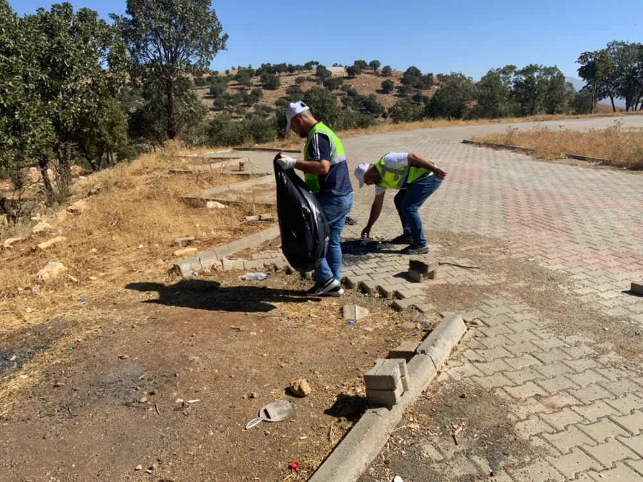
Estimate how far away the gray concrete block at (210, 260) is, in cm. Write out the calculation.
Edge pixels: (200, 264), (219, 258)
Real size ≈ 23.1 cm
Size in pixels = √((219 − 200)² + (264 − 258)²) = 20 px
Focal length ≈ 460 px
Depth = focal length × real size / size in pixels = 460 × 23.1 / 20 = 531.3 cm
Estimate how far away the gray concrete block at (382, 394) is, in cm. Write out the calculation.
Edge pixels: (367, 399), (403, 392)
Real size ≈ 20.7 cm
Size in pixels = √((403 − 367)² + (399 − 392)²) = 37 px
Depth = focal length × real size / size in pixels = 460 × 20.7 / 37 = 257.4 cm
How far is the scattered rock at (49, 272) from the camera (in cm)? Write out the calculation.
Edge pixels: (38, 280), (61, 262)
Real size ≈ 32.1 cm
Size in pixels = √((61 − 38)² + (280 − 262)²) = 29 px
Depth = focal length × real size / size in pixels = 460 × 32.1 / 29 = 509.2 cm
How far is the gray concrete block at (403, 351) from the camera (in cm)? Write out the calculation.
Edge pixels: (387, 357), (419, 341)
Real size ≈ 24.6 cm
Size in pixels = √((419 − 387)² + (357 − 341)²) = 36 px
Depth = focal length × real size / size in pixels = 460 × 24.6 / 36 = 314.3 cm
